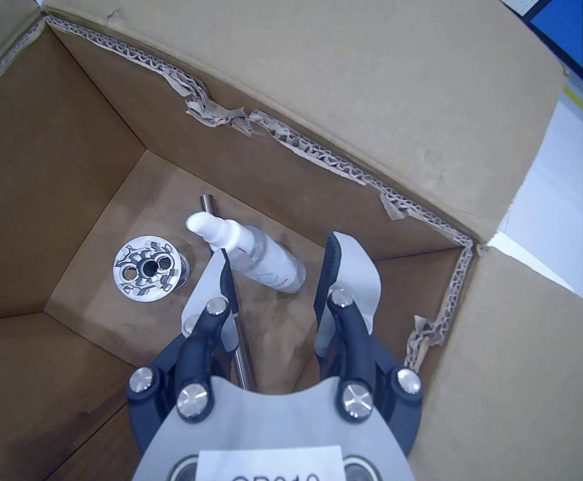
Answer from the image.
If I'm looking through this camera, how far away is the open box at (319, 67)?

Roughly 11 centimeters.

If I'm looking through this camera, how far away is the metal spool at (146, 268)?

Roughly 20 centimeters.

Which is nearest the camera out of the point at (370, 294) and the point at (168, 377)?

The point at (168, 377).

Could you tell me how far apart the point at (319, 244) and the metal spool at (146, 268) really are?

Roughly 18 centimeters.

